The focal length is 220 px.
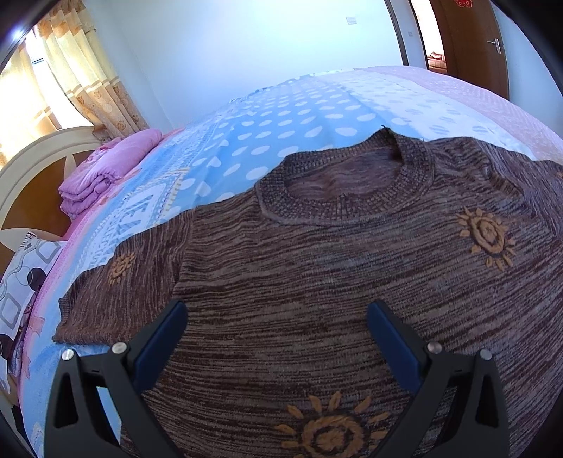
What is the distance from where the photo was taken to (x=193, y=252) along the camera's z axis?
7.40 inches

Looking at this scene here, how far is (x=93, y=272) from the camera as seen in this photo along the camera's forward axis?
25.6cm

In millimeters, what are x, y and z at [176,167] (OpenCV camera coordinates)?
(-215, -158, 416)

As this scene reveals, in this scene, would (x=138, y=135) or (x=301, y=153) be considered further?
(x=138, y=135)

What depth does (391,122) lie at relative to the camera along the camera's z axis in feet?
0.785

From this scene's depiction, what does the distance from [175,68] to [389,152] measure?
7.494ft

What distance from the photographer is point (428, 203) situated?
127 millimetres

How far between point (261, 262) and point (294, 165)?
4.69 inches

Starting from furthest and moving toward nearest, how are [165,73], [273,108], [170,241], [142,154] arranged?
[165,73], [142,154], [273,108], [170,241]

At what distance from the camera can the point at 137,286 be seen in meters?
0.188

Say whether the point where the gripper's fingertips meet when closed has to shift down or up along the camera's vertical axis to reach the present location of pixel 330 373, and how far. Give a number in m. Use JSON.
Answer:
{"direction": "down", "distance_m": 0.033}

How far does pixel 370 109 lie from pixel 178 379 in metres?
0.430

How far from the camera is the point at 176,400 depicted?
101 millimetres

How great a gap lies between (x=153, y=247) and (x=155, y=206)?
127 millimetres

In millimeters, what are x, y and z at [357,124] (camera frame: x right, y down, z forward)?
(120, -167, 265)

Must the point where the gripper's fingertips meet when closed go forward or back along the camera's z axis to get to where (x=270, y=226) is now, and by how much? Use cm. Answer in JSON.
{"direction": "forward", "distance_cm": 5.1}

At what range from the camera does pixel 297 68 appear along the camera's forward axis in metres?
1.494

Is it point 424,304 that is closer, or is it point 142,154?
point 424,304

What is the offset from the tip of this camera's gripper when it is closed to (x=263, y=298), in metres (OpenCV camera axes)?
(-0.008, 0.003, 0.008)

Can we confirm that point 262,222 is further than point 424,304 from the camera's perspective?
Yes

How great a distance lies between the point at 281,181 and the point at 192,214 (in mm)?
115

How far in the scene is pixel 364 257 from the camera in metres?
0.128

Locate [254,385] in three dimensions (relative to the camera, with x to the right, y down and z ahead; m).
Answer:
(-0.011, 0.081, 0.100)

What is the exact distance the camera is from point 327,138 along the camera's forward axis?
10.46 inches

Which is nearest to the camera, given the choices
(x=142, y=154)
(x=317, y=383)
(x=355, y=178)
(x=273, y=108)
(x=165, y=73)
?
(x=317, y=383)

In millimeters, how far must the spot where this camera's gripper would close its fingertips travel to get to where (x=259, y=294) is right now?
15

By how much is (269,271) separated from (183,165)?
14.18 inches
